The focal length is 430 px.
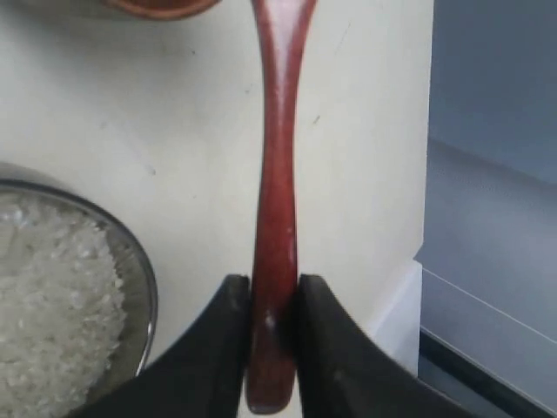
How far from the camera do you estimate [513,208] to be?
1031mm

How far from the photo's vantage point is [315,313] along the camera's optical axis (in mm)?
93

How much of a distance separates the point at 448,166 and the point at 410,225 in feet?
1.66

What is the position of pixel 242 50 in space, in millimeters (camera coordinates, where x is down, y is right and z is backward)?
(-76, -19, -233)

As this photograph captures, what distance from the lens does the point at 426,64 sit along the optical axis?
0.43m

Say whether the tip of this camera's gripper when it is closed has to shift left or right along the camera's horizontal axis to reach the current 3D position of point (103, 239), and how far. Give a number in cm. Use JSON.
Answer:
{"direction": "left", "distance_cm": 5.9}

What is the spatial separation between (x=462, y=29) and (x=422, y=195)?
294 millimetres

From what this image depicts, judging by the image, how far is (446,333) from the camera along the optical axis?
2.00 meters

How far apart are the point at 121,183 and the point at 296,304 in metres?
0.13

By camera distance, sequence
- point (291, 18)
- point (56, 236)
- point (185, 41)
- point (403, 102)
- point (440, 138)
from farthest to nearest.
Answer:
1. point (440, 138)
2. point (403, 102)
3. point (185, 41)
4. point (56, 236)
5. point (291, 18)

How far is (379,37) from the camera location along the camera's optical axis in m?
0.34

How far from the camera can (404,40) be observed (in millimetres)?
373

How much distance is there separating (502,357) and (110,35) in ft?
6.69

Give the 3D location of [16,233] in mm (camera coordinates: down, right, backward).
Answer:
(12, -72, -119)

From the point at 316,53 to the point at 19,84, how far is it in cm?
18.2

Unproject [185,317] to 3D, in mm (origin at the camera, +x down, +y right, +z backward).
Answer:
(85, -62, -290)

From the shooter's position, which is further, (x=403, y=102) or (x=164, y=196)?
(x=403, y=102)

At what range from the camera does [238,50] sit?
23.1 cm

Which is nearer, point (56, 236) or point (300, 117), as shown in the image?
point (56, 236)

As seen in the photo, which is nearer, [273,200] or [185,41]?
[273,200]

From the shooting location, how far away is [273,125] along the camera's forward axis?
104 millimetres

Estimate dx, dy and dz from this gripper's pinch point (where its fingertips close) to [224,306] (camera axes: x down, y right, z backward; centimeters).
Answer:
(-0.6, -1.1, 2.5)

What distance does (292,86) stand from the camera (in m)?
0.10

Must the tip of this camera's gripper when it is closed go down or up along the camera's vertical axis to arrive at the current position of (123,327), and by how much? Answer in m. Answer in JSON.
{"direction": "down", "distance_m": 0.021}

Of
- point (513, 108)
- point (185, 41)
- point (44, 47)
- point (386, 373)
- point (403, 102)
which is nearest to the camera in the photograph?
point (386, 373)

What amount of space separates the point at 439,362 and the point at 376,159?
1917mm

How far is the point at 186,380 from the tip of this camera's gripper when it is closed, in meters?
0.05
